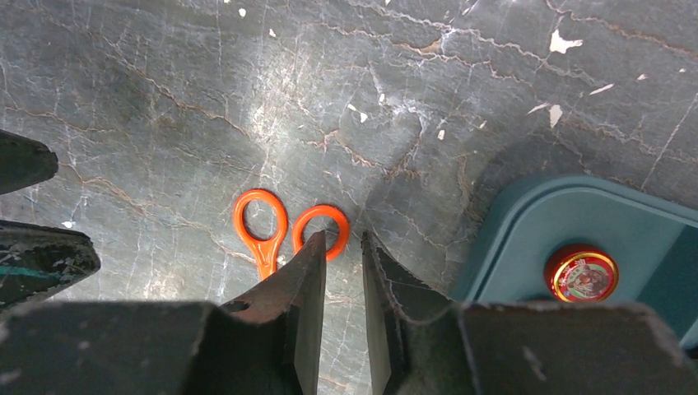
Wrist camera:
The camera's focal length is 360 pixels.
[request] How far left or right of the fingertips is the teal tray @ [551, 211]? Use a full sentence.
[reply] To be in line with the teal tray, the fingertips should slide 8.4 centimeters right.
[request] Lateral offset, tool tip to the orange-handled scissors? Use a full sentence.
[reply] Centering the tool tip on the orange-handled scissors calls for a sideways translation of 3.7 centimeters left.
[request] How far back from the lens is the teal tray? Use a full sentence.
[reply] The depth of the teal tray is 14.2 centimeters.
